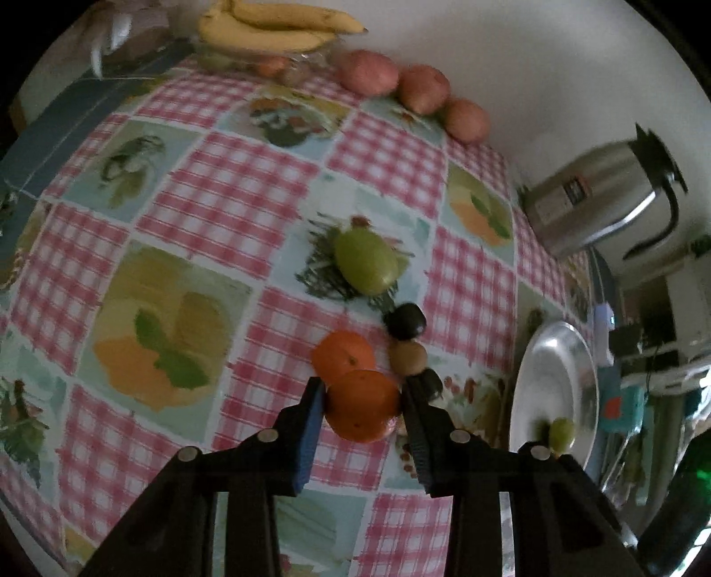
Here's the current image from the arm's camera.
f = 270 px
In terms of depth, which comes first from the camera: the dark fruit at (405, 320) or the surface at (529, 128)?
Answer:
The dark fruit at (405, 320).
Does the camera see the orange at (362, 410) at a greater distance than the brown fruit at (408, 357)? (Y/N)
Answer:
N.
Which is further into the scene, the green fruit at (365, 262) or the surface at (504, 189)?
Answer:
The surface at (504, 189).
